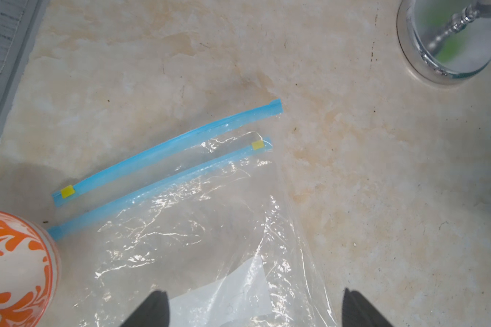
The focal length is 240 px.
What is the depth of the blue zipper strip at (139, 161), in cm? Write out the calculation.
Physical span: about 27.1 cm
Edges: (52, 198), (281, 103)
Span in pixels = sqrt((281 - 52)^2 + (198 - 103)^2) = 248 px
Depth = focal length * physical span / span in pixels = 240 * 27.1 / 248 = 26.2 cm
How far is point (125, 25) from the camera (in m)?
0.288
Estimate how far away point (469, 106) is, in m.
0.350
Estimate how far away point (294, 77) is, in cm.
31.4
